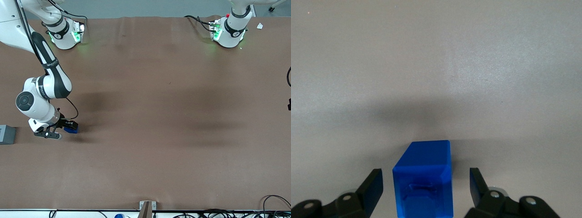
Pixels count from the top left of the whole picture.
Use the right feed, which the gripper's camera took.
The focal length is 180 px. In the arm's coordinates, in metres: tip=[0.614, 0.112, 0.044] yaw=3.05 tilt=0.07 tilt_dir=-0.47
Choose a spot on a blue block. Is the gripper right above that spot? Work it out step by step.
Blue block: at (425, 179)
Going straight down, the gripper lands at: (427, 169)
Offset right in the picture ≈ 0.001 m
Offset up in the picture ≈ 0.001 m
Picture right, in the arm's axes = (cos(yaw), sin(yaw)) = (cos(3.05), sin(3.05)) = (-0.996, 0.091)
Picture up, in the arm's axes = (-sin(yaw), cos(yaw)) = (-0.091, -0.996)
Move = offset right * picture right + offset up * picture up = 0.001 * (-0.996, 0.091) + 0.001 * (-0.091, -0.996) = (-0.001, -0.001) m
Goal = tip + move = (0.614, 0.112) + (-0.001, -0.001) = (0.613, 0.111) m
Length of the move = sqrt((-0.001)^2 + (-0.001)^2) = 0.001 m
Lined up (within 0.02 m)? 0.001 < 0.02, so yes
